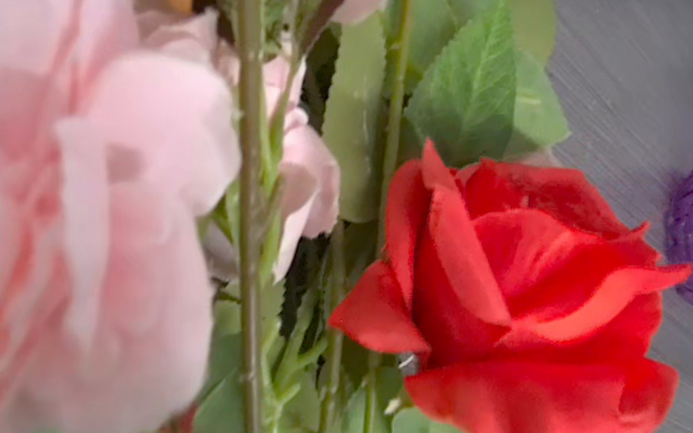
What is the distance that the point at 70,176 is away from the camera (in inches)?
2.34

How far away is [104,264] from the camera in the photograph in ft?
0.203

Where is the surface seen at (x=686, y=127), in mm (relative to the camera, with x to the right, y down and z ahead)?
(243, -55, 458)

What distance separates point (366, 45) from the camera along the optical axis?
0.489 ft

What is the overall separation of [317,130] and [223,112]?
5.9cm

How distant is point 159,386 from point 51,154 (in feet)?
0.099

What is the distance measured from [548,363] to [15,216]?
11.4 cm

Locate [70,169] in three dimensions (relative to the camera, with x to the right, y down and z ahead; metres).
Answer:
(-0.032, -0.005, 0.060)

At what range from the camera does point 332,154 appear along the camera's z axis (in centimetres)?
14.6

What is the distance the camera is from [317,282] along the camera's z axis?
15.9 centimetres

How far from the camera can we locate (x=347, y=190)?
0.150 m

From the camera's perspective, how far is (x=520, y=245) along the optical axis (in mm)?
133

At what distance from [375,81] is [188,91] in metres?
0.082

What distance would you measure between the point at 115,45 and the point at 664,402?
5.24 inches

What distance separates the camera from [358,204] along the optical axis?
0.153 meters

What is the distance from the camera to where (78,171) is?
0.199 ft

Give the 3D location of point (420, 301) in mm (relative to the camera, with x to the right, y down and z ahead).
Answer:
(17, 20, 135)
